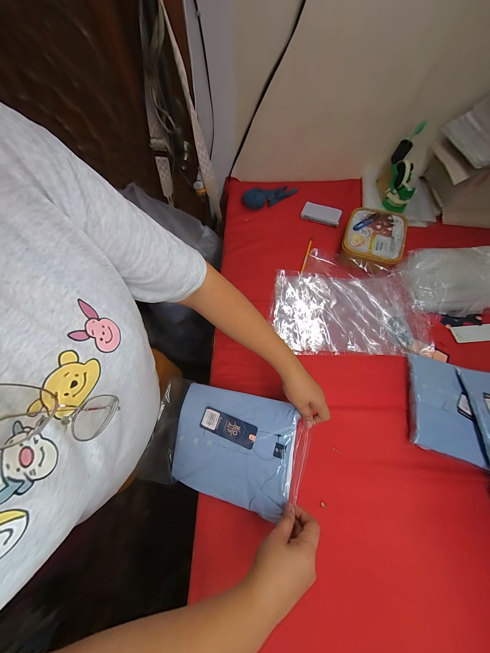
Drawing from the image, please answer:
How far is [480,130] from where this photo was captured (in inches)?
24.93

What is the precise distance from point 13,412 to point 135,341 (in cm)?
12.0

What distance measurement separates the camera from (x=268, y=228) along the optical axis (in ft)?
2.44

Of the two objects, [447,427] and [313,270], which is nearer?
[447,427]

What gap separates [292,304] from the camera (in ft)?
2.03

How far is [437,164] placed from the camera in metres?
0.77

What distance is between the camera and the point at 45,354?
0.17 m

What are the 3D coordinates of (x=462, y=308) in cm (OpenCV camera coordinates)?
(58.5, -4.8, 55.7)

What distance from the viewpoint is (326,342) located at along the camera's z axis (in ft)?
1.85

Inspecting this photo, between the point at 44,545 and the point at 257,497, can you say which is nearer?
the point at 44,545

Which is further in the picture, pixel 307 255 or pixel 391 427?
pixel 307 255

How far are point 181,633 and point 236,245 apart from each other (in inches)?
31.51

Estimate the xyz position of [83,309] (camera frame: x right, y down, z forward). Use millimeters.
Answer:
(-159, -17, 205)

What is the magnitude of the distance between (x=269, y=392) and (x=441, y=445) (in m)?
0.37

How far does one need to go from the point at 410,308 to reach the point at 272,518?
0.59m

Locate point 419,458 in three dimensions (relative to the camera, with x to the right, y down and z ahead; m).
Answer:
(0.371, 0.281, 0.442)

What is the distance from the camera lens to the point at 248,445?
0.42m

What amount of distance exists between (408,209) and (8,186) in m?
1.09

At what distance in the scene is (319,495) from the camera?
42.9cm

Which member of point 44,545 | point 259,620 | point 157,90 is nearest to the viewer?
point 44,545

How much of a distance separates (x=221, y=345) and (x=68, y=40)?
800mm

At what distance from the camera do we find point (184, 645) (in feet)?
0.71

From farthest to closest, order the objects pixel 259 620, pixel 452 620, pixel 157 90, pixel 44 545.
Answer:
1. pixel 157 90
2. pixel 452 620
3. pixel 259 620
4. pixel 44 545
